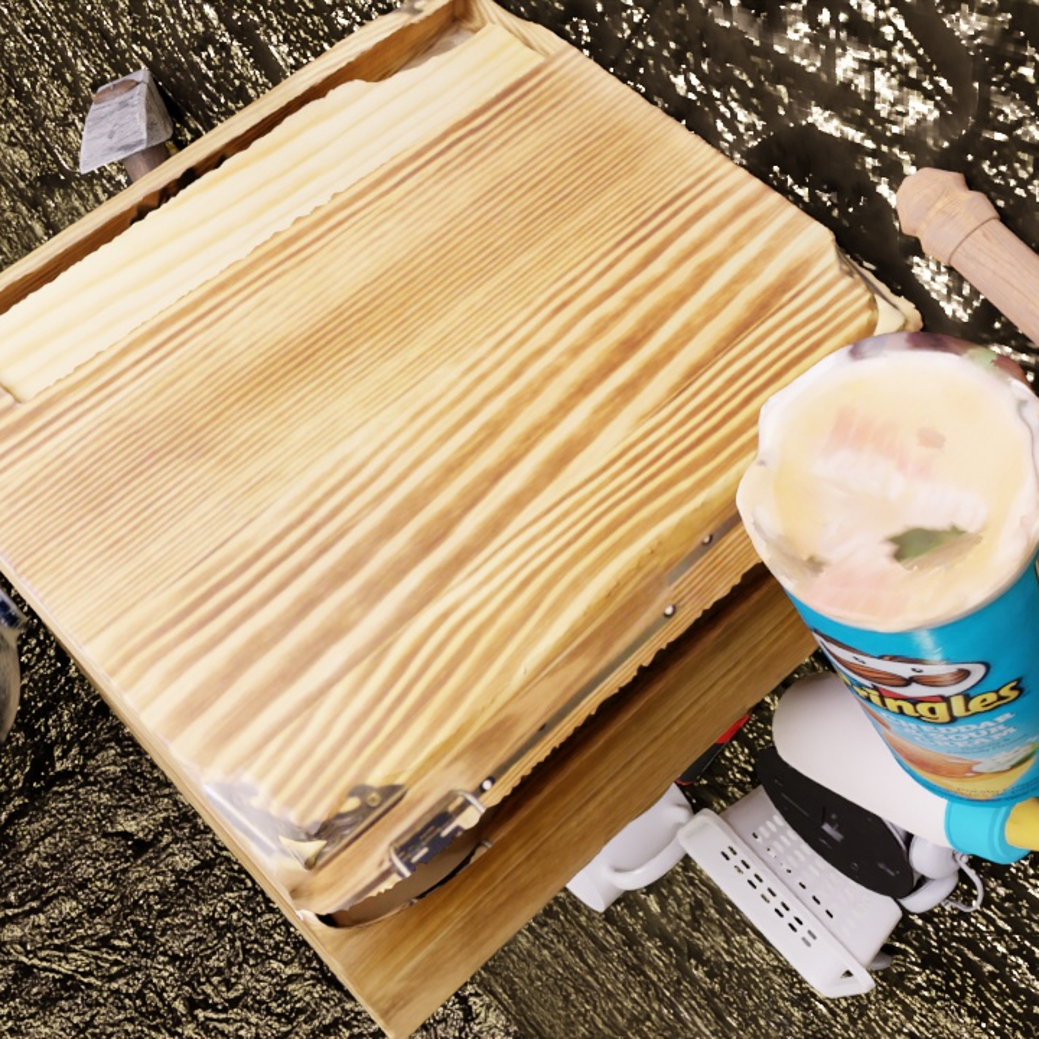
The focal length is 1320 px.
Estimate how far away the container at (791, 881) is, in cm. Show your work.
Edges: (699, 811), (874, 987)
Real span ≈ 14.5 cm
Span in pixels = √((874 - 699)² + (987 - 811)²) = 248 px
Distance from the camera = focal length · real span / span in pixels = 1320 · 14.5 / 248 = 77.2 cm
